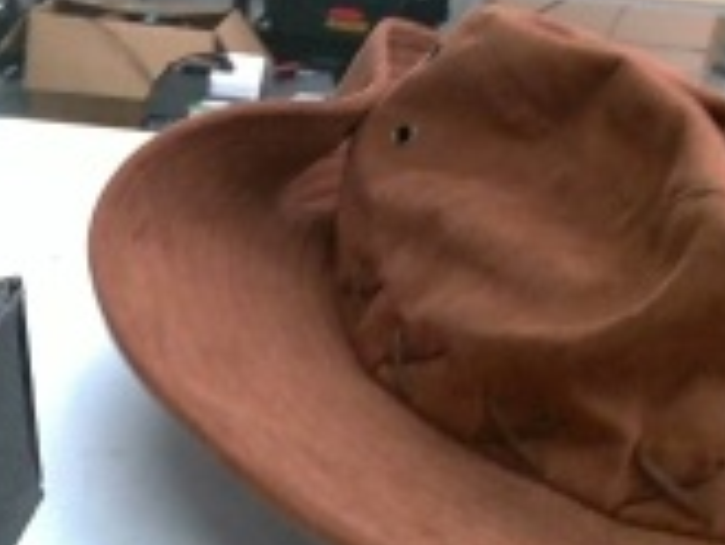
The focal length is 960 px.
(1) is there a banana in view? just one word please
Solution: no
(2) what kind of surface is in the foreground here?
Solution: a plain white tabletop
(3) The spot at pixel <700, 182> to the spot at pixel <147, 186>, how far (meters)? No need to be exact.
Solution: 0.14
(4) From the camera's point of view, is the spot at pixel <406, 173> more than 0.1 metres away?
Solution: Yes.
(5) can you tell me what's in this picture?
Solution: a brown fabric hat with a wide brim and criss-cross lacing sits on a white surface, with cardboard boxes and some clutter blurred in the background.
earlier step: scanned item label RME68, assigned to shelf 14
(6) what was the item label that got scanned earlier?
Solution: the scanned item label was RME68.
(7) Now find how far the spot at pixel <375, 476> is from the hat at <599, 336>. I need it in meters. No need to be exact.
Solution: 0.06
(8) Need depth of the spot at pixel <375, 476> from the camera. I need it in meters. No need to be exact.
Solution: 0.21
